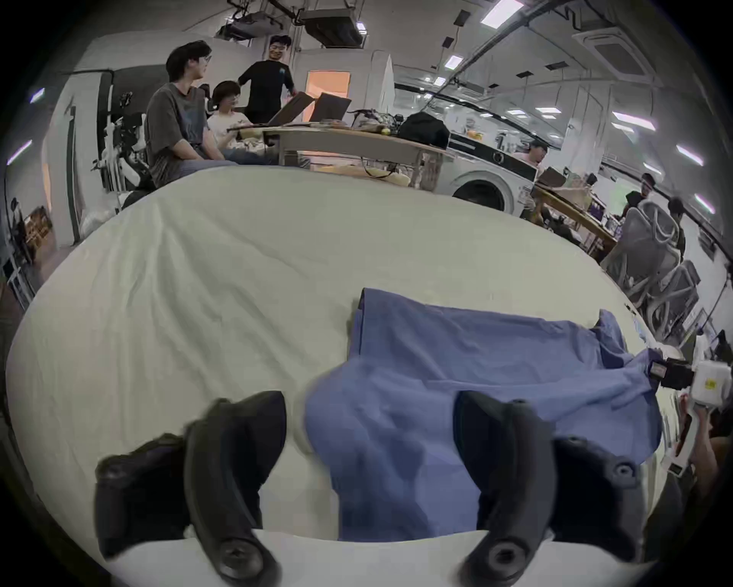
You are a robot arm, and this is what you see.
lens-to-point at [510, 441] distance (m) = 0.06
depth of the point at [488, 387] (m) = 0.16
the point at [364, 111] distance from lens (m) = 0.93
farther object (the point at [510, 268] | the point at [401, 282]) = point at [510, 268]
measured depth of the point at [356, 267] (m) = 0.28
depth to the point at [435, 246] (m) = 0.37
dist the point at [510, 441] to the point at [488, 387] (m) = 0.12
